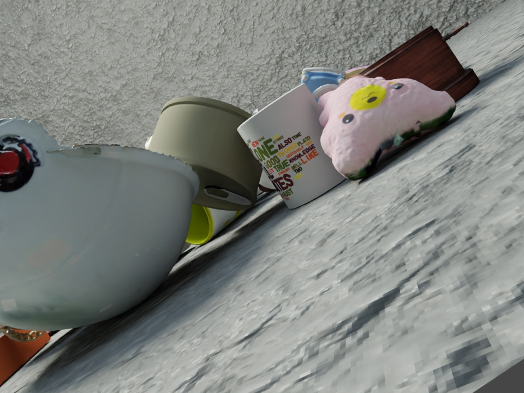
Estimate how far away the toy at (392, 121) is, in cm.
40.2
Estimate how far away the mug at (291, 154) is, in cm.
46.3
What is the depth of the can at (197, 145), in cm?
53.9
